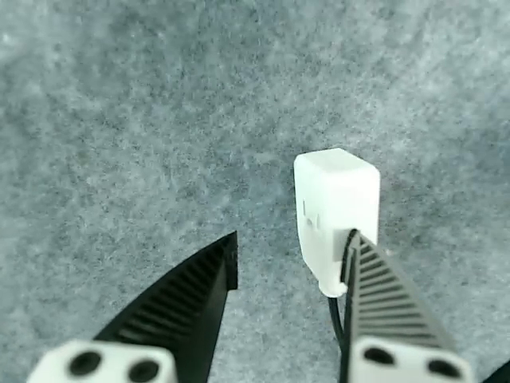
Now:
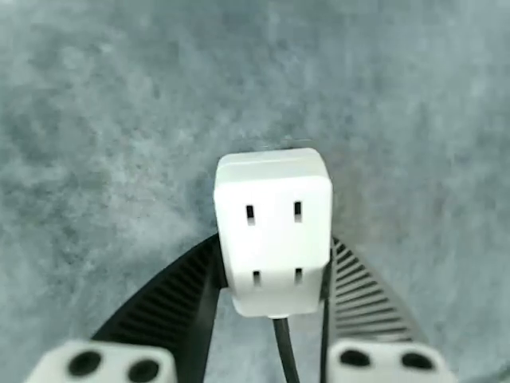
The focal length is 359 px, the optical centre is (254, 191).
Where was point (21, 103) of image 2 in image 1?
[70, 60]
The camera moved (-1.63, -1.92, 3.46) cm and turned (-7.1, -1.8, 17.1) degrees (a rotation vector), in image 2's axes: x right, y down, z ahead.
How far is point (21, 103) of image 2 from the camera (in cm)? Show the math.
Same point in image 1: (70, 60)
Lens distortion: small
With the camera's turn undone = (70, 60) rotated by (7.1, 1.8, -17.1) degrees = (39, 72)
Parallax in y = 72 - 103 = -31 px
Pixels from centre = 72 - 191 = -119 px
Depth = (focal length × move down - pixels from centre × move ahead) / parallax = (359 × (-1.92) - (-119) × 3.46) / (-31) = (-689.28 - (-411.74)) / (-31) = -277.54 / (-31) = 9.0 cm
